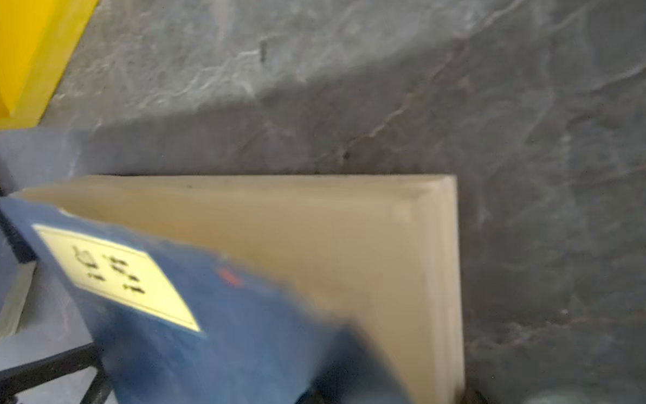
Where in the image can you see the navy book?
(229,342)

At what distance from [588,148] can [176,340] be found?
0.470 ft

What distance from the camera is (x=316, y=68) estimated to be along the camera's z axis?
9.9 centimetres

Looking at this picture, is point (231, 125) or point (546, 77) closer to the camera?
point (546, 77)

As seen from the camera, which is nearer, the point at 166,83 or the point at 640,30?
the point at 640,30

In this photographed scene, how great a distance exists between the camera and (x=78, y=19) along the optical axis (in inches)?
6.50

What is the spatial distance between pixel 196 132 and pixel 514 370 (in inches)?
4.80

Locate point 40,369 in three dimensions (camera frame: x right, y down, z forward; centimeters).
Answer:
(-13.6, 7.8, 20.9)

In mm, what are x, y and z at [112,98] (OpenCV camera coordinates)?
(-85, -40, 170)

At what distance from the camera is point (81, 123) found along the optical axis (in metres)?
0.193

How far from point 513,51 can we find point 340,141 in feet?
0.155

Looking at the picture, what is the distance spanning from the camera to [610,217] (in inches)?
2.42

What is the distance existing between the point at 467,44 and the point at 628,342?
0.066 meters

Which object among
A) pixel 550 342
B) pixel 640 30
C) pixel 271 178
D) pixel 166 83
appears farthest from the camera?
pixel 166 83

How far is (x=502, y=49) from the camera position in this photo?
69mm

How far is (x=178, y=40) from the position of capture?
0.134 metres

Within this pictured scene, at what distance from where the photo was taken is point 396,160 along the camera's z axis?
0.293 ft

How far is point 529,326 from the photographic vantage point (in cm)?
7.6
